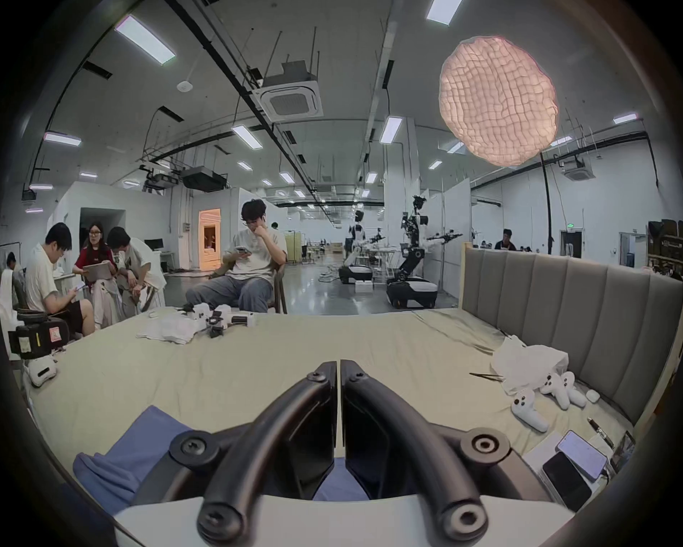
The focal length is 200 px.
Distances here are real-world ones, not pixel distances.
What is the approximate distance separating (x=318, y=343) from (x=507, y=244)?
171.73 inches

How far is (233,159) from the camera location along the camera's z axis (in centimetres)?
617.0

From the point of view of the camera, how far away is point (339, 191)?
24.767 ft

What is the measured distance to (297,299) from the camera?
329.1 centimetres

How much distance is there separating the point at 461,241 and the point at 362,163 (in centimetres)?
544.3

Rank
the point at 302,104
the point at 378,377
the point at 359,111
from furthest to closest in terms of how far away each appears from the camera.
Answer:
the point at 359,111 → the point at 302,104 → the point at 378,377

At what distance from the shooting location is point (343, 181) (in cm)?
765.2

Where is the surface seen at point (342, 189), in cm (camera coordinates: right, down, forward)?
(2.6, -326.4, 754.3)

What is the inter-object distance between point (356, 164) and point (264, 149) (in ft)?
11.428

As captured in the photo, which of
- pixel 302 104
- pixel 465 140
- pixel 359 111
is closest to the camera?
pixel 465 140

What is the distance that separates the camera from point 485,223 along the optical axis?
6.741 metres

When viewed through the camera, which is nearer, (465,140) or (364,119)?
(465,140)

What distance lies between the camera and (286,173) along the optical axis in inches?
270.87

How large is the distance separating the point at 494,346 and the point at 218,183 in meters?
8.003

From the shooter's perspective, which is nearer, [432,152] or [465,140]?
[465,140]

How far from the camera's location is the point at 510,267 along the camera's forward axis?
661 mm

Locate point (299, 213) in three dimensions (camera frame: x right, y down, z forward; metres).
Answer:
(-1.591, -2.284, 7.413)

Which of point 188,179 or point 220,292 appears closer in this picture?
point 220,292

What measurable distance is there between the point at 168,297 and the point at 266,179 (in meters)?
5.992

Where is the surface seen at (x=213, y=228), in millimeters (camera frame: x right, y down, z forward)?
(-4800, -1679, 6624)

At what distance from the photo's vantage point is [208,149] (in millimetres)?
5243

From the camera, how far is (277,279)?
1505 mm

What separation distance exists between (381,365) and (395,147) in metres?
6.711
